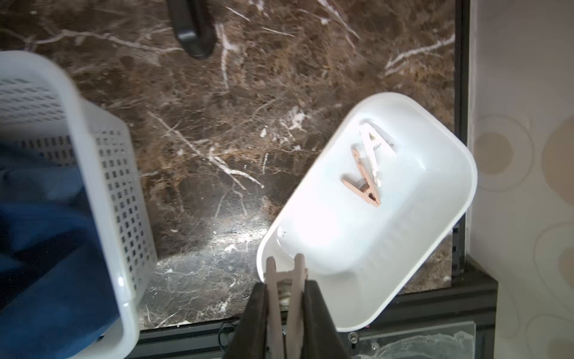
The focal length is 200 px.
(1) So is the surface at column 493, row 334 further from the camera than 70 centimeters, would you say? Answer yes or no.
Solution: no
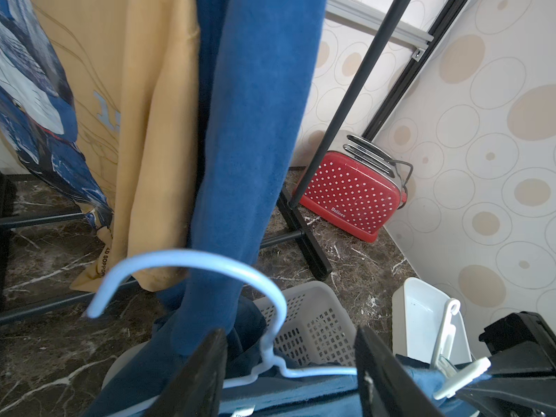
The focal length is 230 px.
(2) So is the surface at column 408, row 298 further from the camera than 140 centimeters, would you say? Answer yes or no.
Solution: no
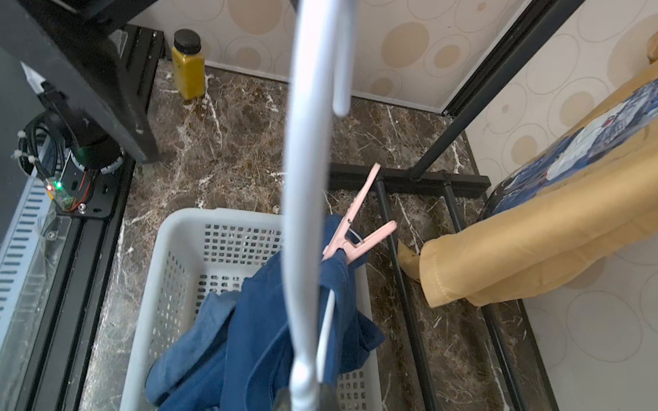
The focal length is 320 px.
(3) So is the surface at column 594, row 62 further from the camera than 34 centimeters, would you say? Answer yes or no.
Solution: yes
